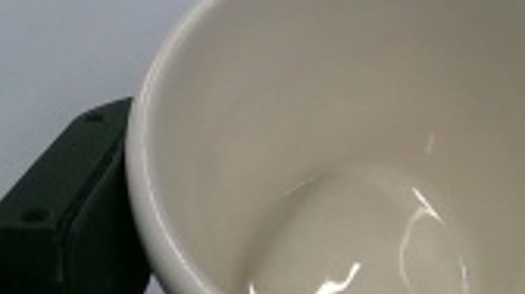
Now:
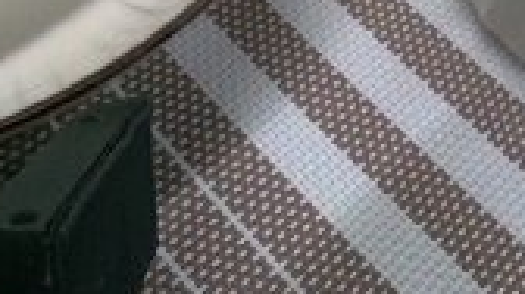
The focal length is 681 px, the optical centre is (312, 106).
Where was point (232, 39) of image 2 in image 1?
out of view
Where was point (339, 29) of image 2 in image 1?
out of view
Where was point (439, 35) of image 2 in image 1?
out of view
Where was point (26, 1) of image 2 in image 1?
out of view
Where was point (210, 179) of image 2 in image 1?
out of view
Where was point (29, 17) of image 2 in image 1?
out of view
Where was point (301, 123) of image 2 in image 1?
out of view
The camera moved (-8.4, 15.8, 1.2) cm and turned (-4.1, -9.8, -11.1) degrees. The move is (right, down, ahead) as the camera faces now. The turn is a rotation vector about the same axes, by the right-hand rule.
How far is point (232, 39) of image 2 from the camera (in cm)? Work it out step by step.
In image 1: out of view, so can't triangulate
Depth by eye: about 13.3 cm
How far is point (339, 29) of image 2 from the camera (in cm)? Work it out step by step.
In image 1: out of view, so can't triangulate
Depth by eye: about 13.7 cm
